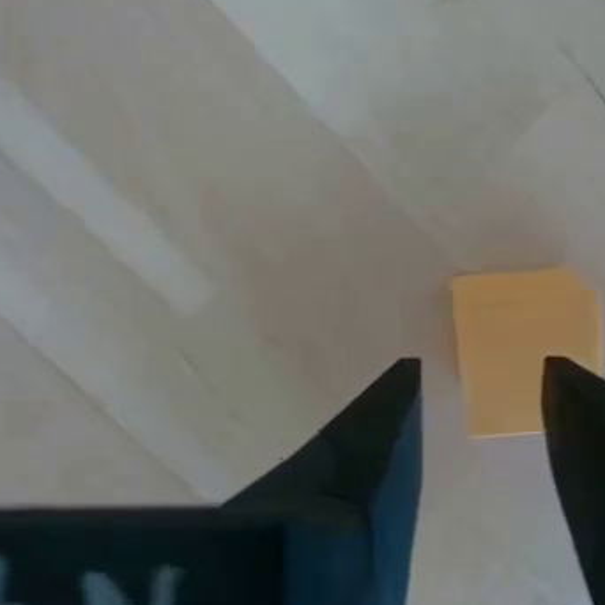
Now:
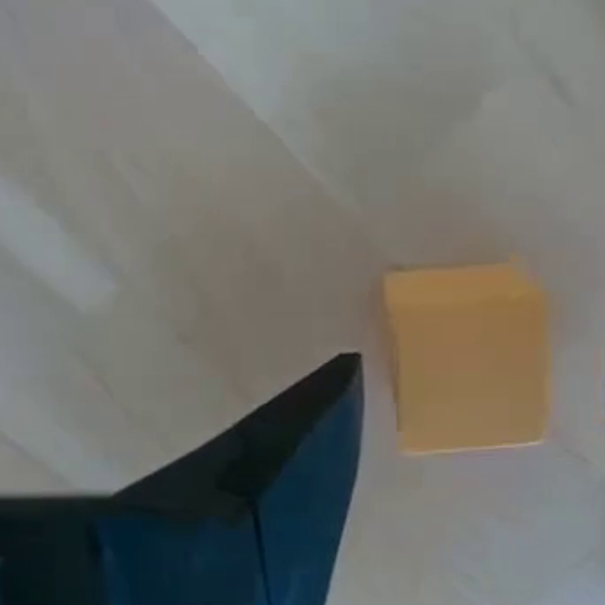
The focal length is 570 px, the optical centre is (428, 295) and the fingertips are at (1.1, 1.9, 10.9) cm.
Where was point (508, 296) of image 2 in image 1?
[562, 292]
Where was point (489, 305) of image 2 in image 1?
[545, 300]
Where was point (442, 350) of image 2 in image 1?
[504, 341]
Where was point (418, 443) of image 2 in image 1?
[481, 428]
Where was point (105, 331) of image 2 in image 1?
[202, 331]
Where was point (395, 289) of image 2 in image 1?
[458, 290]
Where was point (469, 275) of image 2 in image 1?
[525, 275]
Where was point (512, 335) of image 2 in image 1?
[566, 327]
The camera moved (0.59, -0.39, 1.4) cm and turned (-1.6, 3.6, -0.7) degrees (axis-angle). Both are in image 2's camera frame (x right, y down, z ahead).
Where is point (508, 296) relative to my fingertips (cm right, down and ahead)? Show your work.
Same point in image 1: (562, 292)
Lens distortion: small
Corrected for the turn = (562, 292) rotated by (1.6, -3.6, 0.7) degrees = (525, 278)
Parallax in y = 278 − 296 = -18 px
Pixels from centre = 278 − 295 = -17 px
Depth = (focal length × move down − pixels from centre × move ahead) / parallax = (570 × (-0.39) − (-17) × 1.4) / (-18) = (-222.3 − (-23.8)) / (-18) = -198.5 / (-18) = 11.0 cm
Right of the camera = (x − centre x) × depth / focal length = (508 − 428) × 11.0 / 570 = 1.5 cm
Down from the camera = (y − centre y) × depth / focal length = (296 − 295) × 11.0 / 570 = 0.0 cm
From the fingertips = (right, down, depth) − fingertips = (1.5, 0.0, 11.0) − (1.1, 1.9, 10.9) = (0.4, -1.9, 0.1) cm
Between the fingers? maybe
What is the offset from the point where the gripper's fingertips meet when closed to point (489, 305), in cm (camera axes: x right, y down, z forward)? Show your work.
Same point in image 1: (545, 300)
Lens distortion: small
Corrected for the turn = (545, 300) rotated by (1.6, -3.6, 0.7) degrees = (508, 285)
Parallax in y = 285 − 305 = -20 px
Pixels from centre = 285 − 295 = -10 px
Depth = (focal length × move down − pixels from centre × move ahead) / parallax = (570 × (-0.39) − (-10) × 1.4) / (-20) = (-222.3 − (-14)) / (-20) = -208.3 / (-20) = 10.4 cm
Right of the camera = (x − centre x) × depth / focal length = (489 − 428) × 10.4 / 570 = 1.1 cm
Down from the camera = (y − centre y) × depth / focal length = (305 − 295) × 10.4 / 570 = 0.2 cm
From the fingertips = (right, down, depth) − fingertips = (1.1, 0.2, 10.4) − (1.1, 1.9, 10.9) = (0.0, -1.7, -0.5) cm
Between the fingers? maybe
